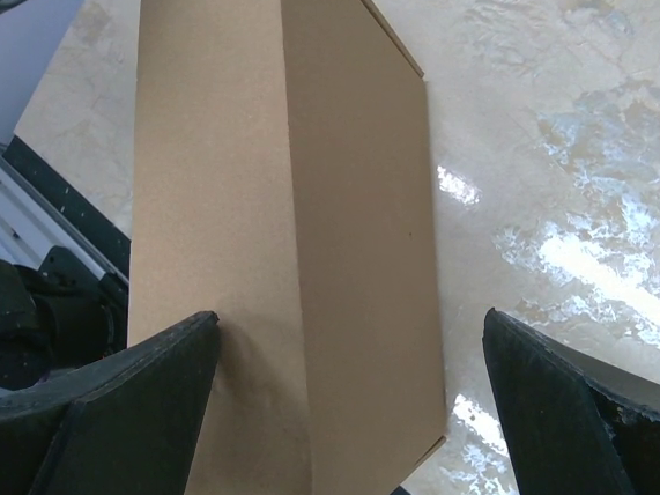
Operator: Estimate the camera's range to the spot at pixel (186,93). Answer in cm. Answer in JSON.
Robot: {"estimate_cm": 17.8}
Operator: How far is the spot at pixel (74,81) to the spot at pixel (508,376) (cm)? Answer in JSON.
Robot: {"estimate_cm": 53.9}
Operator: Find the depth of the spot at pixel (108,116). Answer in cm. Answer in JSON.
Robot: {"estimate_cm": 47.4}
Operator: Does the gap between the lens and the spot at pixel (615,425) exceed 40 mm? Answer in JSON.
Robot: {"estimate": true}
